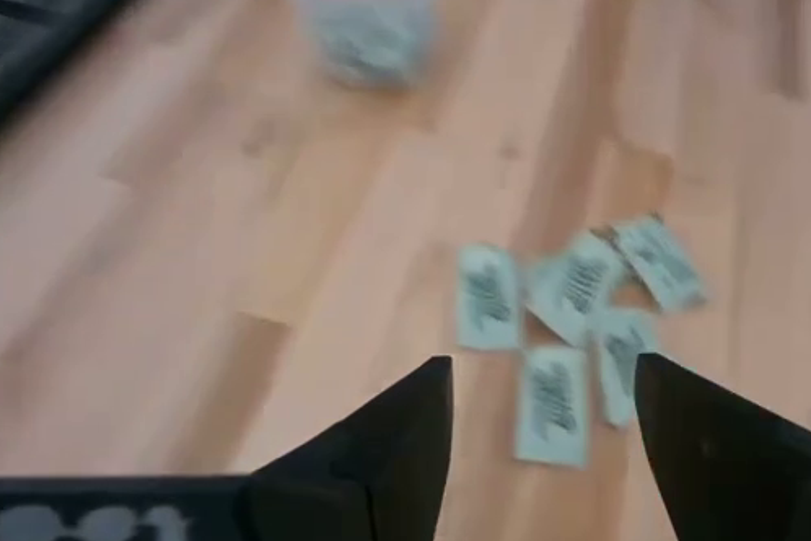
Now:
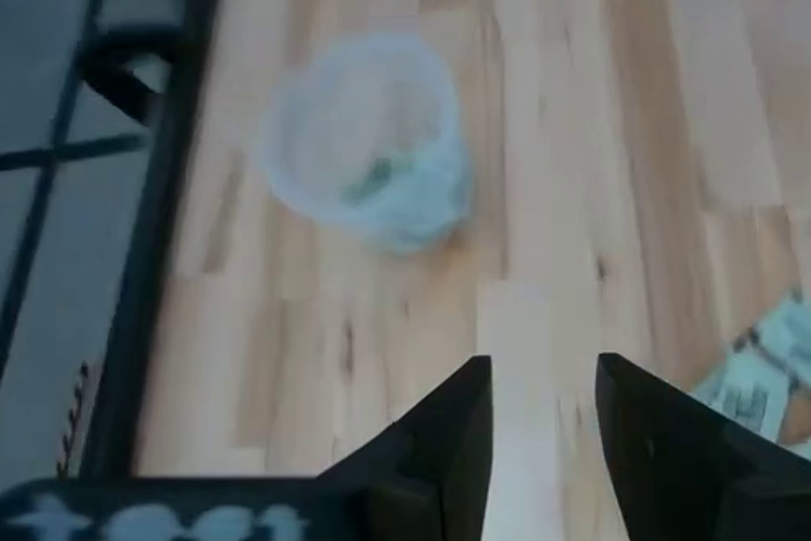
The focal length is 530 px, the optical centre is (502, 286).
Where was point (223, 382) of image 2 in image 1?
[125, 124]
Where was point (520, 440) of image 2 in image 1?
[382, 247]
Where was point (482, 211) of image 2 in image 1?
[428, 80]
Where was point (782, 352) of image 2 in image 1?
[627, 248]
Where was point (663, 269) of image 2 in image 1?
[559, 166]
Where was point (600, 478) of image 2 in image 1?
[440, 295]
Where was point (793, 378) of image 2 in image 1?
[629, 265]
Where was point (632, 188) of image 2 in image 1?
[558, 105]
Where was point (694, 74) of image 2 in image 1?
[637, 52]
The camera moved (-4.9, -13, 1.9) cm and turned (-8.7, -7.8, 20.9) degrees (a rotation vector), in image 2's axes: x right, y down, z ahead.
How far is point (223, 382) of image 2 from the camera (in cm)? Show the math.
In image 1: (125, 124)
Lens distortion: small
With the camera's turn undone = (125, 124) rotated by (8.7, 7.8, -20.9) degrees = (168, 181)
Parallax in y = 181 − 382 = -201 px
Pixels from centre = 181 − 286 = -105 px
Depth = (focal length × move down − pixels from centre × move ahead) ÷ parallax = (530 × (-13) − (-105) × 1.9) ÷ (-201) = (-6890 − (-199.5)) ÷ (-201) = -6690.5 ÷ (-201) = 33.3 cm
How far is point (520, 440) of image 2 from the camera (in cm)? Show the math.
In image 1: (382, 247)
Lens distortion: small
With the camera's turn undone = (382, 247) rotated by (8.7, 7.8, -20.9) degrees = (433, 201)
Parallax in y = 201 − 440 = -239 px
Pixels from centre = 201 − 286 = -85 px
Depth = (focal length × move down − pixels from centre × move ahead) ÷ parallax = (530 × (-13) − (-85) × 1.9) ÷ (-239) = (-6890 − (-161.5)) ÷ (-239) = -6728.5 ÷ (-239) = 28.2 cm
